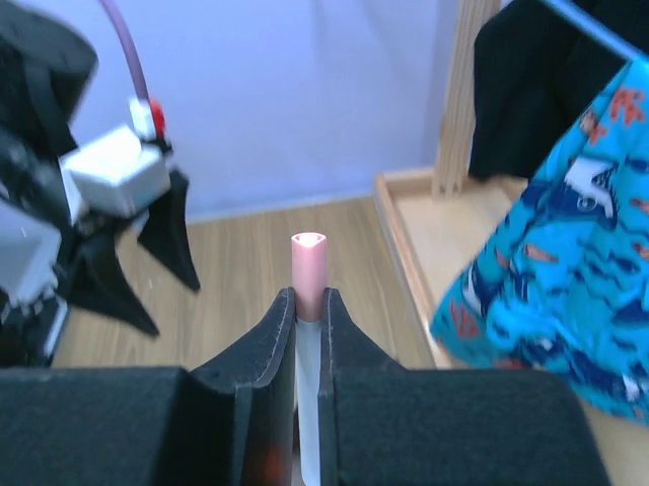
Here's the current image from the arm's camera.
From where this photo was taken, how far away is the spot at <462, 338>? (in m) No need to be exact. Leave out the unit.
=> 0.39
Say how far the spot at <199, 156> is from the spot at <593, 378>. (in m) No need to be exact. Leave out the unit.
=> 0.61
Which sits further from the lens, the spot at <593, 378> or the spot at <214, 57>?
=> spot at <214, 57>
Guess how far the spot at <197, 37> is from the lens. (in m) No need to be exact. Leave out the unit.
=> 0.53
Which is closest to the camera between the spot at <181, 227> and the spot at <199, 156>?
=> spot at <181, 227>
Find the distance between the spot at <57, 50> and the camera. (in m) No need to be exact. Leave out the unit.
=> 0.25
